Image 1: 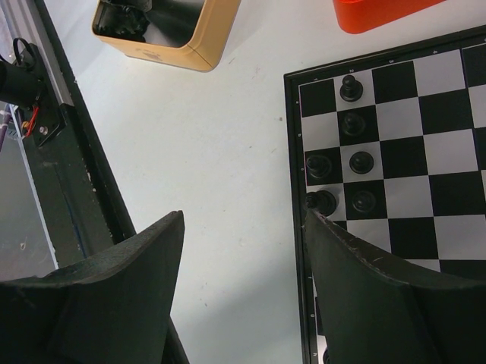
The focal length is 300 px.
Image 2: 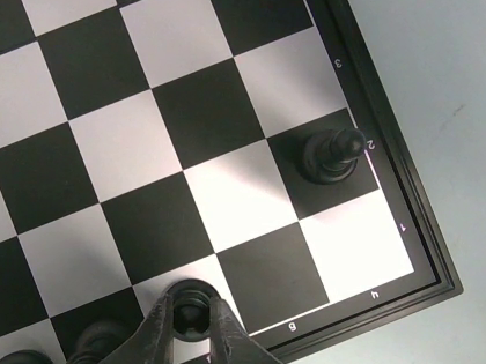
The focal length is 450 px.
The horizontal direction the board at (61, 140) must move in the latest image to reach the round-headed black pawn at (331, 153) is right.
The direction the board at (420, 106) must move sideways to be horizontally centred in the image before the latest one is left.
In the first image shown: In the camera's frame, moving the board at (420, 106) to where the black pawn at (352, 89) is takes 5.8 centimetres left, 1.8 centimetres up and 1.0 centimetres forward.
